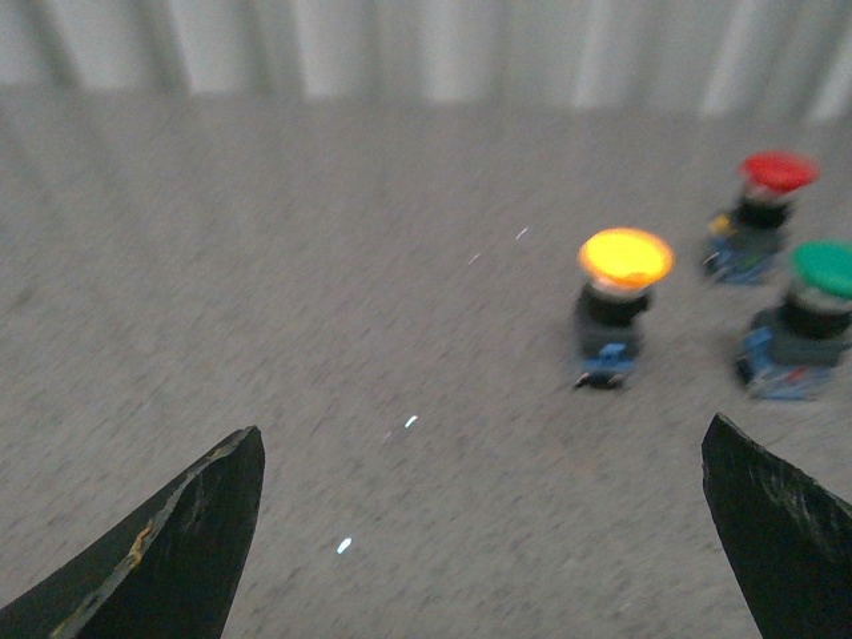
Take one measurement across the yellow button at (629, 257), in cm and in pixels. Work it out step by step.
True span ~ 4.0 cm
Edges: (584, 244), (670, 269)
Span in pixels = sqrt((670 - 584)**2 + (269 - 244)**2) = 90 px
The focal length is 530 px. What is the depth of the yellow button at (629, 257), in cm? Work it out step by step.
Distance from the camera = focal length * true span / span in pixels = 530 * 4.0 / 90 = 23.6 cm
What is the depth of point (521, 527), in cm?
22.7
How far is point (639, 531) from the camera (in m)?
0.22
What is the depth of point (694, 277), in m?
0.37
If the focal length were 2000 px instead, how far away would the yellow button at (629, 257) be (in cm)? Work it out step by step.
Distance from the camera = focal length * true span / span in pixels = 2000 * 4.0 / 90 = 88.9 cm
